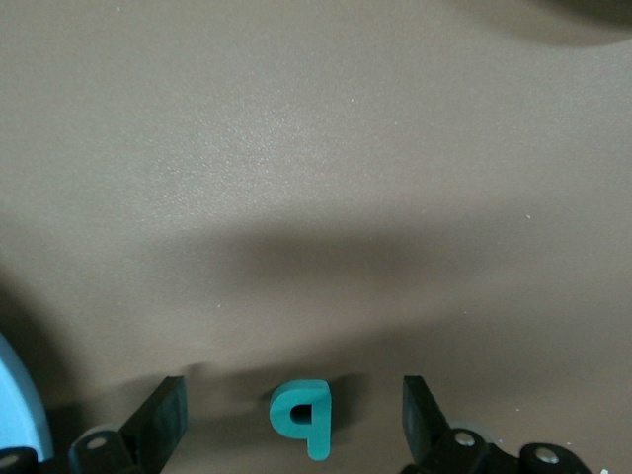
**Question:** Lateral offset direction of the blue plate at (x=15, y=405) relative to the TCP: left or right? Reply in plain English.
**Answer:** To grasp the blue plate at (x=15, y=405), the jaws have to slide left.

